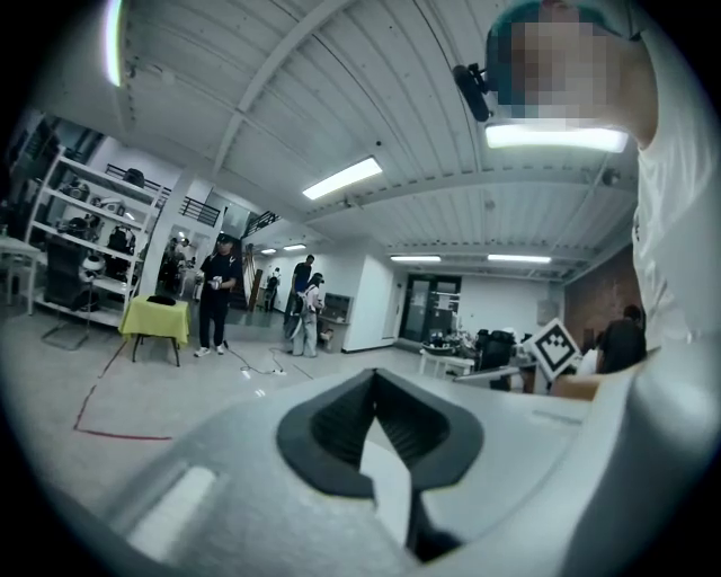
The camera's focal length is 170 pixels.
Let me know the depth of the spot at 472,296.
458 centimeters

The spot at 470,281 is it farther from camera than the spot at 252,352? (yes/no)
yes

what depth is the spot at 398,133 at
145 centimeters

At what distance from the camera does the spot at 308,310 appear?
310 centimeters

What distance is the spot at 438,136 from the camera at?
137 centimeters

How far is it from the spot at 470,281 over to the spot at 308,310?
456 centimeters

Is the spot at 329,338 less than 600 centimeters from the camera? (yes/no)
yes

